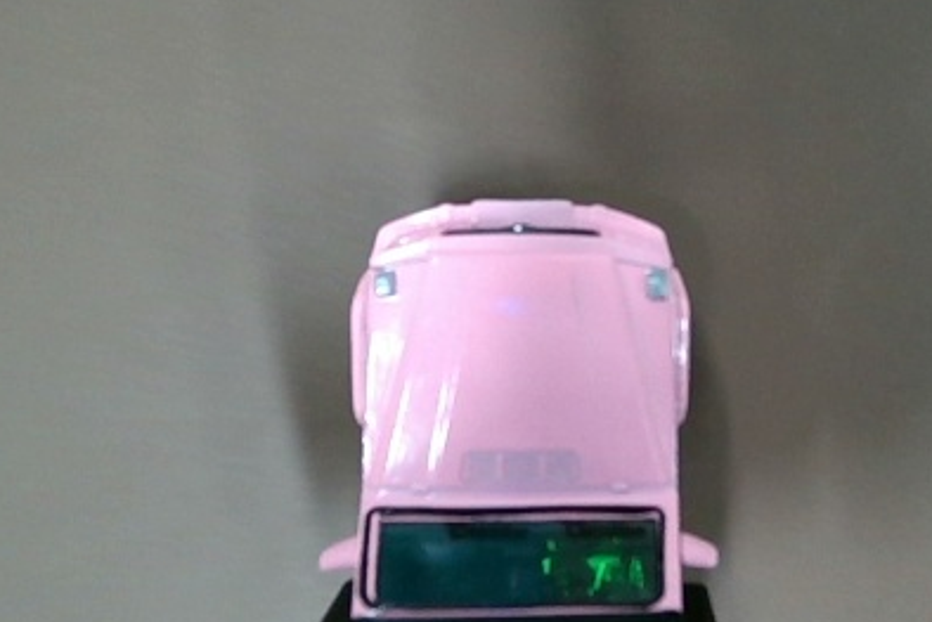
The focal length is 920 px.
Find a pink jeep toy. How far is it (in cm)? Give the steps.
Pixel: (519, 325)
Edges: (509, 201), (520, 612)
Apparent size = √((520 − 509)² + (612 − 201)²) = 411 px
Real size ≈ 5.9 cm
Depth = focal length × real size ÷ apparent size = 920 × 5.9 ÷ 411 = 13.2 cm
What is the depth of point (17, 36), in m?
0.161
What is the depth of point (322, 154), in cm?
16.5
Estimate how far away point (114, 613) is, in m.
0.177
